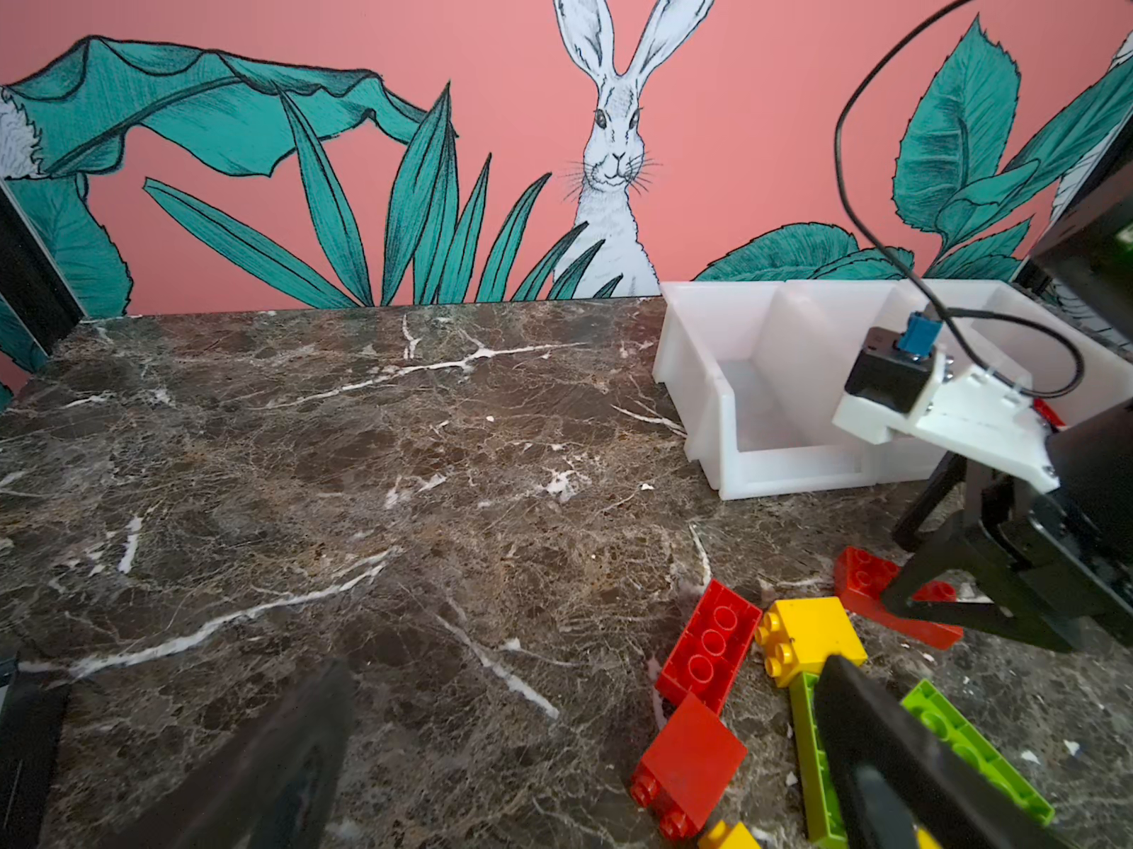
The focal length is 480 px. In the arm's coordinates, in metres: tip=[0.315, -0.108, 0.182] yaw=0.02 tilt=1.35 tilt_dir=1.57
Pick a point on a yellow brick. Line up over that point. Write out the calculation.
Yellow brick: pixel (806, 629)
Going straight down, the gripper lands: below the image
Gap right in the image ≈ 0.135 m
Gap up in the image ≈ 0.085 m
Image right, in the arm's axes = (cos(yaw), sin(yaw)) = (cos(0.02), sin(0.02)) = (1.000, 0.020)
Image up, in the arm's axes = (-sin(yaw), cos(yaw)) = (-0.020, 1.000)
Move = gap right × image right + gap up × image up = 0.135 × (1.000, 0.020) + 0.085 × (-0.020, 1.000) = (0.133, 0.088) m
New position = tip + move = (0.315, -0.108) + (0.133, 0.088) = (0.448, -0.020) m
Length of the move = √(0.133² + 0.088²) = 0.159 m
Lined up to begin with (within 0.02 m)? 0.159 ≥ 0.02, so no
